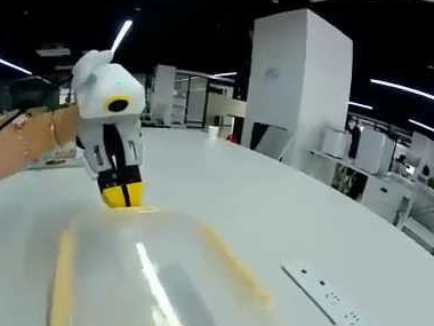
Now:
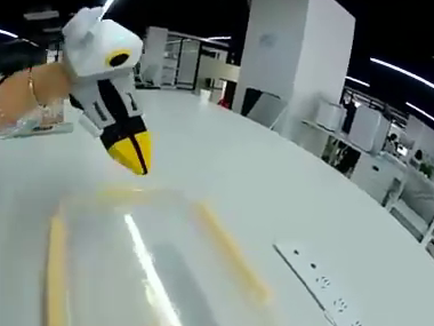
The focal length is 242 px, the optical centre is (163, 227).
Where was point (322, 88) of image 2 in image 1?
[327, 116]
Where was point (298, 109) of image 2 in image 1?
[306, 139]
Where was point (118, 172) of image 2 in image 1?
hidden
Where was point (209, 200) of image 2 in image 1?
[217, 229]
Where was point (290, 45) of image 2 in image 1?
[293, 75]
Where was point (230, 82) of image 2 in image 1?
[237, 118]
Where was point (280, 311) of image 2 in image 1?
out of view
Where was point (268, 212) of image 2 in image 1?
[276, 237]
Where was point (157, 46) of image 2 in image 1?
[166, 84]
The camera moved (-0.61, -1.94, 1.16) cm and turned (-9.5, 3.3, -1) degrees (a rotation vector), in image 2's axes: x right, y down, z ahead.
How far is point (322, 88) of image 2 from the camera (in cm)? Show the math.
In image 1: (327, 116)
Lens distortion: too large to triangulate
Depth ~ 214.2 cm
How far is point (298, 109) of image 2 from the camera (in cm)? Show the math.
In image 1: (306, 139)
Lens distortion: too large to triangulate
Depth ~ 225.2 cm
